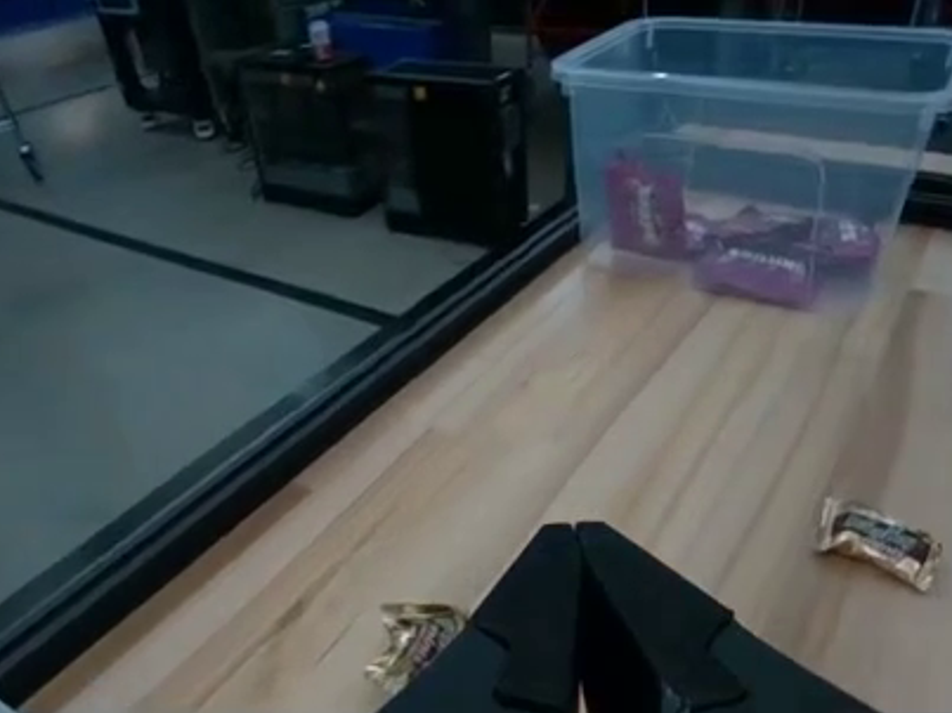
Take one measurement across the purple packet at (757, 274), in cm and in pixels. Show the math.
Real span ≈ 8.1 cm
Opposite edges: (698, 263), (816, 286)
Apparent span = √((816 - 698)² + (286 - 263)²) = 120 px
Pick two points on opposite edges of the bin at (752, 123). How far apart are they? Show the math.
Real span ≈ 21.6 cm
Opposite edges: (576, 154), (915, 169)
Apparent span = √((915 - 576)² + (169 - 154)²) = 339 px
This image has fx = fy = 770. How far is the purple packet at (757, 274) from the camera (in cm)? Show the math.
Depth = focal length × real span / apparent span = 770 × 8.1 / 120 = 52.0 cm
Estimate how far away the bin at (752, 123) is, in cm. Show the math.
Depth = focal length × real span / apparent span = 770 × 21.6 / 339 = 49.1 cm
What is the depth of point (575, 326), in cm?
52.8
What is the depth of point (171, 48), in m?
3.487
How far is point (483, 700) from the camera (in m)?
0.061
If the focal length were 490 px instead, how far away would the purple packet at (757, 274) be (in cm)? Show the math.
Depth = focal length × real span / apparent span = 490 × 8.1 / 120 = 33.1 cm
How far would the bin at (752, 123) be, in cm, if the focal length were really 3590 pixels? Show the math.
Depth = focal length × real span / apparent span = 3590 × 21.6 / 339 = 228.7 cm
